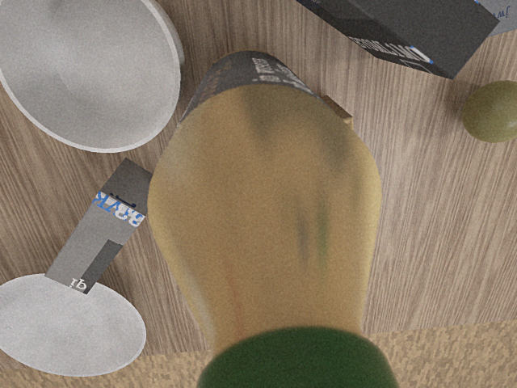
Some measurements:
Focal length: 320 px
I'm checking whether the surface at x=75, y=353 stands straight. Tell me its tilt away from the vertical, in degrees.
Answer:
48 degrees.
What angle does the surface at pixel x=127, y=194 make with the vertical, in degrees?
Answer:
0 degrees.
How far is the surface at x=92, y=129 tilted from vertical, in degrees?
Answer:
5 degrees.
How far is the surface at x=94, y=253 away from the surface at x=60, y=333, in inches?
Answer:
5.9 in.
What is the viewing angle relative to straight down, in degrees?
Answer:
29 degrees.
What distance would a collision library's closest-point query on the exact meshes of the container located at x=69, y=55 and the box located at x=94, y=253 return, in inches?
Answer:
0.8 in.
